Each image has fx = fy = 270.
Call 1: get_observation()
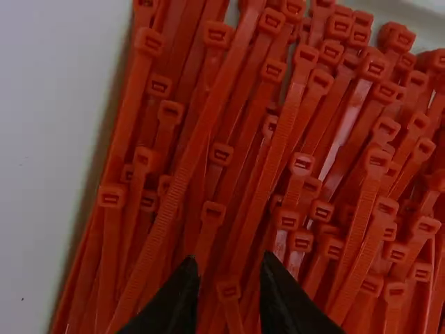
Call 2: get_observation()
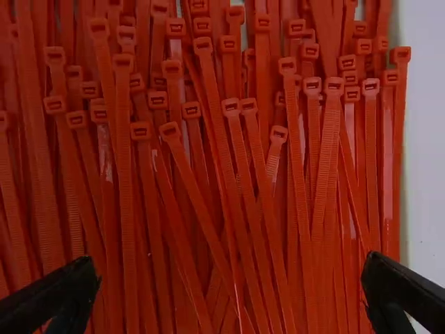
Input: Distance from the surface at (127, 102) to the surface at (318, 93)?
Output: 97 mm
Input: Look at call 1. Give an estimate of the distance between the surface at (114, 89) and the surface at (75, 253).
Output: 64 mm
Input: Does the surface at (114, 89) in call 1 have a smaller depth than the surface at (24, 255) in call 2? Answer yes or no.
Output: yes
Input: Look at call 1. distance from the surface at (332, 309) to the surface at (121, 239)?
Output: 85 mm
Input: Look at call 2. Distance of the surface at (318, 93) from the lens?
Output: 143 mm
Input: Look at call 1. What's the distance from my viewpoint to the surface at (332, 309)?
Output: 103 mm
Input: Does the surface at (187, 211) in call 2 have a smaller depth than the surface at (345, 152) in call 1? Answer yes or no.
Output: no
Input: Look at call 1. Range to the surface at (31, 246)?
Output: 106 mm
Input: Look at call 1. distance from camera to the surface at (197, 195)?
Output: 104 mm
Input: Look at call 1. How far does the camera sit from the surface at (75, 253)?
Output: 103 mm
